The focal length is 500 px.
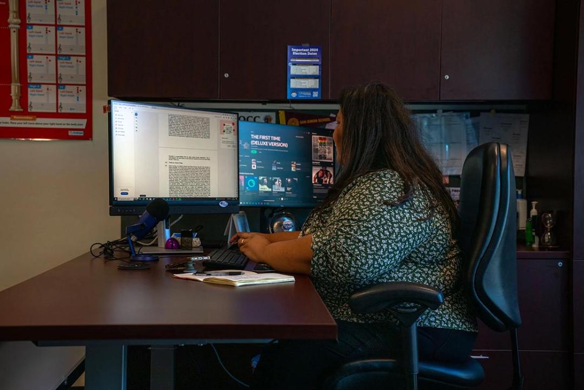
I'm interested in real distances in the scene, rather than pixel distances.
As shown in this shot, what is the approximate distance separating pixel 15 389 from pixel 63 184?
114 cm

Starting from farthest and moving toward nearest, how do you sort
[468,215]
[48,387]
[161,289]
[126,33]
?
1. [126,33]
2. [48,387]
3. [468,215]
4. [161,289]

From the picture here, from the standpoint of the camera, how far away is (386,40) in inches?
83.7

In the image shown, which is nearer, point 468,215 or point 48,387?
point 468,215

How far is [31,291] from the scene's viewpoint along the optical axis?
1.04m

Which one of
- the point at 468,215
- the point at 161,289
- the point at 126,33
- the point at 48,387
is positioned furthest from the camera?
the point at 126,33

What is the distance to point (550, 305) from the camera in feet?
6.62

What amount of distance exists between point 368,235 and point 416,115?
1.38 meters

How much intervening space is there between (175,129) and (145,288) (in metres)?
0.89

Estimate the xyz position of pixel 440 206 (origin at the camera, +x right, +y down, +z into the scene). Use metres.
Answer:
(0.38, 0.03, 1.29)

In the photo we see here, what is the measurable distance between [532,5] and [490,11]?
180mm

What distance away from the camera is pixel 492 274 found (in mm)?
1190

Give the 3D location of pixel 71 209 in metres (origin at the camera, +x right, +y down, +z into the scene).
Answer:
(-1.02, 0.07, 2.34)

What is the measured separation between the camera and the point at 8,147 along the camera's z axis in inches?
91.0

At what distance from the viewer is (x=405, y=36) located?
2.13 meters

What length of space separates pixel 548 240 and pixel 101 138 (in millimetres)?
2012

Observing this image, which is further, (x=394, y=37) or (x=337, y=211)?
(x=394, y=37)

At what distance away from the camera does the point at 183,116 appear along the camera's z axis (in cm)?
188

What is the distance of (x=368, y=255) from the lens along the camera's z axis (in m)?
1.13

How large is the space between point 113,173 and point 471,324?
124cm

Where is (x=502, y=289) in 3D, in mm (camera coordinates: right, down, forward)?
(503, 226, 1207)

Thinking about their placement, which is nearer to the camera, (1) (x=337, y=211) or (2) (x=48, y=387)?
(1) (x=337, y=211)

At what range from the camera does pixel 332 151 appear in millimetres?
2273
